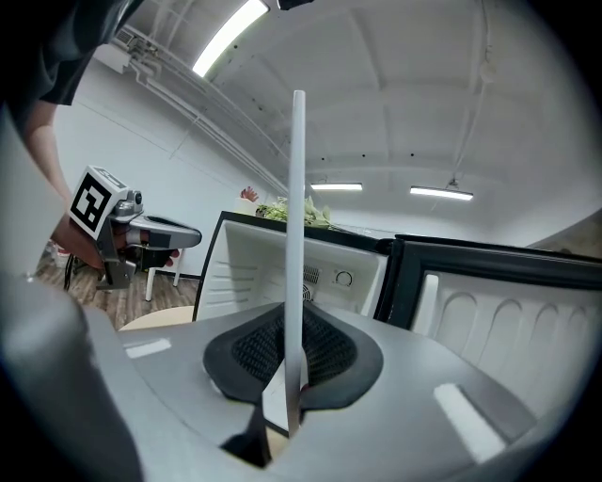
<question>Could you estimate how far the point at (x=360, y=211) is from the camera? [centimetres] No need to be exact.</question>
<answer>~424 cm.</answer>
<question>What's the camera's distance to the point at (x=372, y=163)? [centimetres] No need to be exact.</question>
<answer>~320 cm.</answer>
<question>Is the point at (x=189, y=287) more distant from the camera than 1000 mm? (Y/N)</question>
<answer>Y.</answer>
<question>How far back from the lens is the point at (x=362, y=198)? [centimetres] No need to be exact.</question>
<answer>~426 cm.</answer>
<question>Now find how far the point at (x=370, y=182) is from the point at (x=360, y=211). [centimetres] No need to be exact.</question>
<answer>~94 cm.</answer>
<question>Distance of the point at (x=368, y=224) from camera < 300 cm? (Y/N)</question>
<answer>N.</answer>
